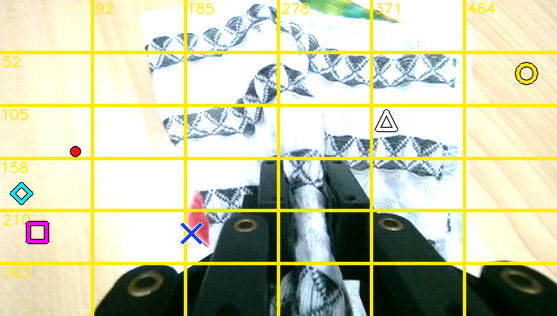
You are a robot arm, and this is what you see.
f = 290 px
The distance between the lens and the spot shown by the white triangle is 0.130 m.
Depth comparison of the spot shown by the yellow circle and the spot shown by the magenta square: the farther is the spot shown by the yellow circle.
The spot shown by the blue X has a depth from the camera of 0.117 m.
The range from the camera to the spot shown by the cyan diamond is 0.124 m.
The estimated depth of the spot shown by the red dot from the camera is 0.132 m.
